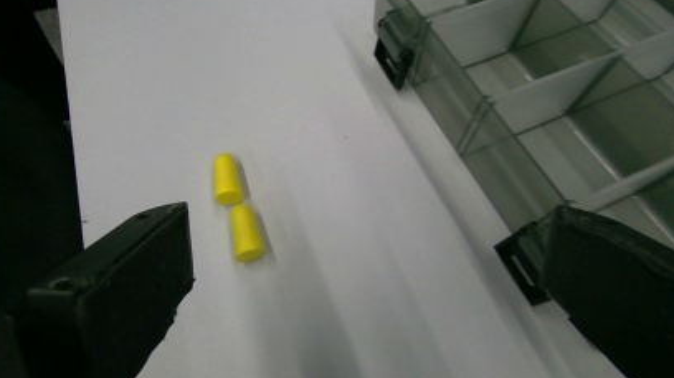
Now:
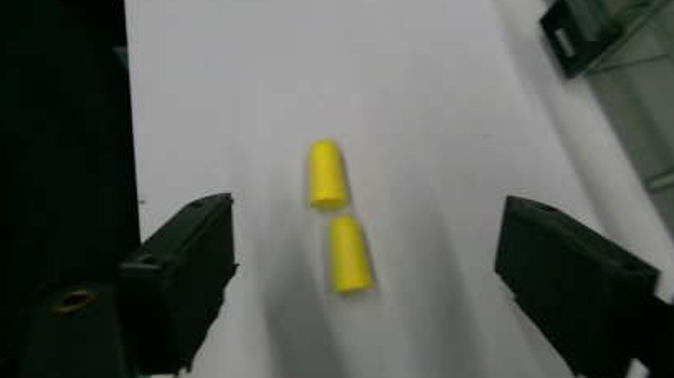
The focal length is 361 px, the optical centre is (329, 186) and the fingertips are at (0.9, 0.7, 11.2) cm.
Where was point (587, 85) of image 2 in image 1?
[415, 93]
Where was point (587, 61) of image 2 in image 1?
[403, 76]
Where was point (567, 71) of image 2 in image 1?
[395, 85]
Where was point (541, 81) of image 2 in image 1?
[383, 95]
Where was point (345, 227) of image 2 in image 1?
[241, 212]
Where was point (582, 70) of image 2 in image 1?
[404, 82]
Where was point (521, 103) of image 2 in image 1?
[370, 111]
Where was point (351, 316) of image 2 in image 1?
[253, 277]
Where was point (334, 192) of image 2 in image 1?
[231, 187]
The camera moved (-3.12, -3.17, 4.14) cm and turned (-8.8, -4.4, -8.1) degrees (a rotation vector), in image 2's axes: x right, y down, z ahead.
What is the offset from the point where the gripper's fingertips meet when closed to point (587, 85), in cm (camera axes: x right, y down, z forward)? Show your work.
Match in image 1: (415, 93)
Lens distortion: small
Without the rotation = (415, 93) rotated by (8.8, 4.4, 8.1) degrees = (468, 45)
Disparity in x = 468 - 587 = -119 px
Pixels from centre = 468 - 329 = 139 px
Depth = (focal length × move right - pixels from centre × move ahead) / disparity = (361 × (-3.12) - 139 × 4.14) / (-119) = (-1126.32 - 575.46) / (-119) = -1701.78 / (-119) = 14.3 cm
Right of the camera = (x - centre x) × depth / focal length = (587 - 329) × 14.3 / 361 = 10.2 cm
Down from the camera = (y - centre y) × depth / focal length = (85 - 186) × 14.3 / 361 = -4.0 cm
Offset = (right, down, depth) - fingertips = (10.2, -4.0, 14.3) - (0.9, 0.7, 11.2) = (9.3, -4.7, 3.1) cm
Between the fingers? no
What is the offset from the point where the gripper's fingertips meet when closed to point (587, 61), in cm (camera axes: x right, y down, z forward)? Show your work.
Match in image 1: (403, 76)
Lens distortion: small
Without the rotation = (403, 76) rotated by (8.8, 4.4, 8.1) degrees = (458, 24)
Disparity in x = 458 - 587 = -129 px
Pixels from centre = 458 - 329 = 129 px
Depth = (focal length × move right - pixels from centre × move ahead) / disparity = (361 × (-3.12) - 129 × 4.14) / (-129) = (-1126.32 - 534.06) / (-129) = -1660.38 / (-129) = 12.9 cm
Right of the camera = (x - centre x) × depth / focal length = (587 - 329) × 12.9 / 361 = 9.2 cm
Down from the camera = (y - centre y) × depth / focal length = (61 - 186) × 12.9 / 361 = -4.5 cm
Offset = (right, down, depth) - fingertips = (9.2, -4.5, 12.9) - (0.9, 0.7, 11.2) = (8.3, -5.2, 1.7) cm
Between the fingers? no
